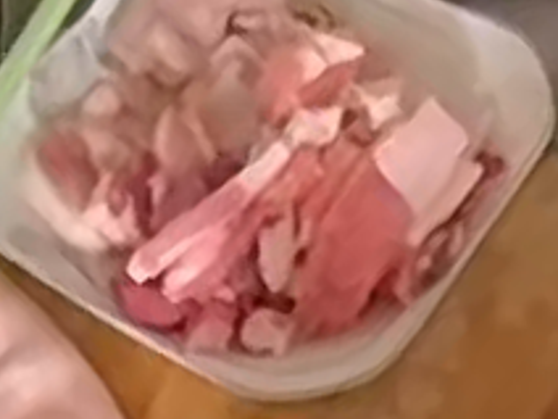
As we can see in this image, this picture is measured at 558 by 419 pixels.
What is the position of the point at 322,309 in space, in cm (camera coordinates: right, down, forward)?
(1.5, 3.5, 55.0)

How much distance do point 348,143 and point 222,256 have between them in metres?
0.060

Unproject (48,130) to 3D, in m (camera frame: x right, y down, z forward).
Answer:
(-0.087, -0.030, 0.608)

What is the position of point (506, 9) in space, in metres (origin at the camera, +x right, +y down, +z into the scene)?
(0.094, -0.083, 0.652)

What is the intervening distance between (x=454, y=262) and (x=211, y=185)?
0.091 meters

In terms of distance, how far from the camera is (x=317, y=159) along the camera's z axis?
543 mm

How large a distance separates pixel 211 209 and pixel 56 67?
0.371 feet

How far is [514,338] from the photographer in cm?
58.4

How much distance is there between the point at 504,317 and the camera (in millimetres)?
588

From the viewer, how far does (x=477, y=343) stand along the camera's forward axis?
584 mm

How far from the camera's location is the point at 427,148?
1.820 ft

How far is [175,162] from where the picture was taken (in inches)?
22.44

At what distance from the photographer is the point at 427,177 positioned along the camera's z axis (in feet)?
1.818

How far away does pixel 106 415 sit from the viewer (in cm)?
55.3

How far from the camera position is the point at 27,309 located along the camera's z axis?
58.0cm
